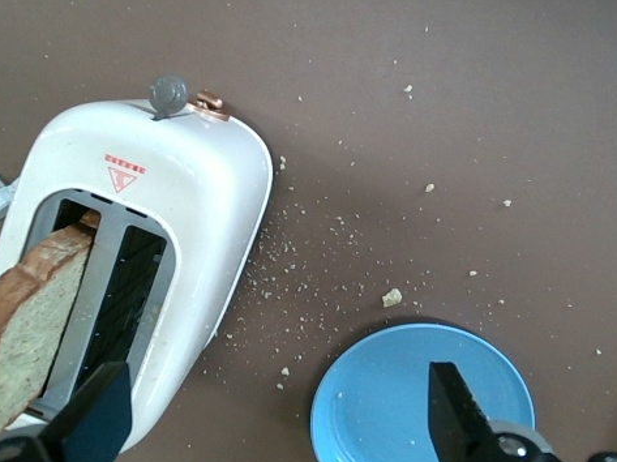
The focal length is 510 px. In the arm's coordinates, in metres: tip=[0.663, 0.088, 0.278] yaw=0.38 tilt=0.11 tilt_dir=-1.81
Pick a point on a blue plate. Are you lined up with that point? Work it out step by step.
Blue plate: at (371, 443)
Where the gripper would land: (323, 195)
Gap right in the image ≈ 0.042 m
Gap up in the image ≈ -0.237 m
Image right, in the arm's axes = (cos(yaw), sin(yaw)) = (cos(0.38), sin(0.38)) = (0.929, 0.371)
Image up, in the arm's axes = (-sin(yaw), cos(yaw)) = (-0.371, 0.929)
Move = gap right · image right + gap up · image up = 0.042 · (0.929, 0.371) + (-0.237) · (-0.371, 0.929) = (0.127, -0.205) m
New position = tip + move = (0.663, 0.088) + (0.127, -0.205) = (0.790, -0.117) m
Distance to move = √(0.127² + (-0.205)²) = 0.241 m
Lined up (within 0.02 m)? 0.241 ≥ 0.02, so no
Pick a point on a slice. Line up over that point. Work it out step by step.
Slice: at (5, 346)
Where the gripper would land: (323, 195)
Gap right in the image ≈ -0.144 m
Gap up in the image ≈ -0.028 m
Image right, in the arm's axes = (cos(yaw), sin(yaw)) = (cos(0.38), sin(0.38)) = (0.929, 0.371)
Image up, in the arm's axes = (-sin(yaw), cos(yaw)) = (-0.371, 0.929)
Move = gap right · image right + gap up · image up = -0.144 · (0.929, 0.371) + (-0.028) · (-0.371, 0.929) = (-0.123, -0.079) m
New position = tip + move = (0.663, 0.088) + (-0.123, -0.079) = (0.540, 0.009) m
Distance to move = √((-0.123)² + (-0.079)²) = 0.146 m
Lined up before moving (within 0.02 m)? 0.146 ≥ 0.02, so no
